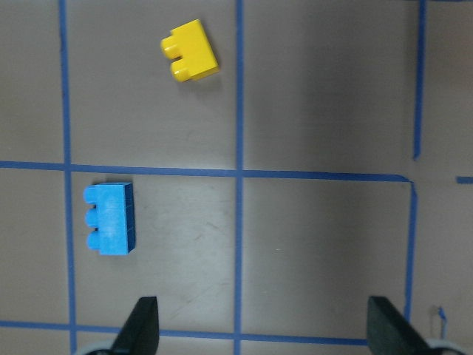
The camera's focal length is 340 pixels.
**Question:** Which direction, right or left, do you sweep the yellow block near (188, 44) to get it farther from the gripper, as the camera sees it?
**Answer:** left

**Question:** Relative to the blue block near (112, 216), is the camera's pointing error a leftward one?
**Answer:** no

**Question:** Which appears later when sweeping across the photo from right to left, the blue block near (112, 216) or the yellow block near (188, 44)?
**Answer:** the blue block

